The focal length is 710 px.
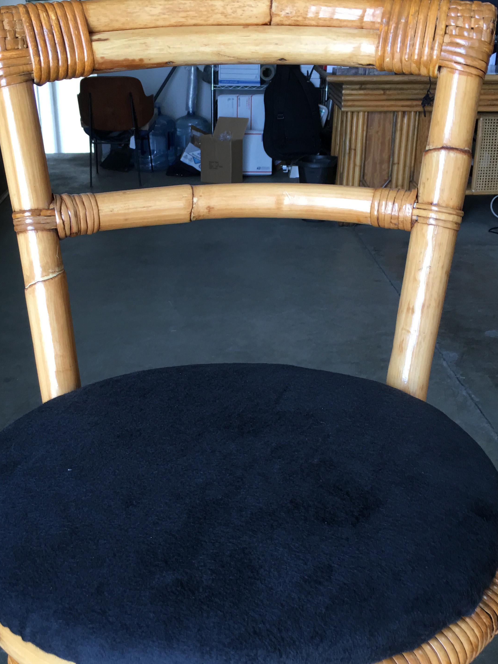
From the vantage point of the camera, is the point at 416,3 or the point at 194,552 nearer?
the point at 194,552

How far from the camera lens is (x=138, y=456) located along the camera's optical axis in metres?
0.58

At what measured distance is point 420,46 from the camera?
2.33 ft

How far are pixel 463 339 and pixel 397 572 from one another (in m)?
2.21

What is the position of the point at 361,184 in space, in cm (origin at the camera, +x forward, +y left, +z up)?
(407, -63, 82)

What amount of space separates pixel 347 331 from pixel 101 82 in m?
3.16

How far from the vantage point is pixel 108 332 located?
2.63 metres

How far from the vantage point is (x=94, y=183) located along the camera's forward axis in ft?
17.0

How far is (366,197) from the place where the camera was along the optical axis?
0.78 meters

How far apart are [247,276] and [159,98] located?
388 cm

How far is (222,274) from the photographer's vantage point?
10.7 ft

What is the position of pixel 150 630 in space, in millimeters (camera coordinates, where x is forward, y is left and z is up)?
(402, 57, -173)

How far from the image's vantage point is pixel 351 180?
4014 mm

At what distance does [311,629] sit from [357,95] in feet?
12.1

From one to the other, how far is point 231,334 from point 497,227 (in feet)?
6.80

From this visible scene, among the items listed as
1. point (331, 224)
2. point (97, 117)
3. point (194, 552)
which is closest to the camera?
point (194, 552)

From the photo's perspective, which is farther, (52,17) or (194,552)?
(52,17)

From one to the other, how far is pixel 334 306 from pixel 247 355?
600mm

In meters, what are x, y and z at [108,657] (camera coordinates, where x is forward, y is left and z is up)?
(0.40, 0.08, -0.19)

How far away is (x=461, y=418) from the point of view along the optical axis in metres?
2.01

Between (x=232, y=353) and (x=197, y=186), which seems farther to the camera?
(x=232, y=353)

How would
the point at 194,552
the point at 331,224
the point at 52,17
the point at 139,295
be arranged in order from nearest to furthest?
1. the point at 194,552
2. the point at 52,17
3. the point at 139,295
4. the point at 331,224

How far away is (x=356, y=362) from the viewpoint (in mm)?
2358
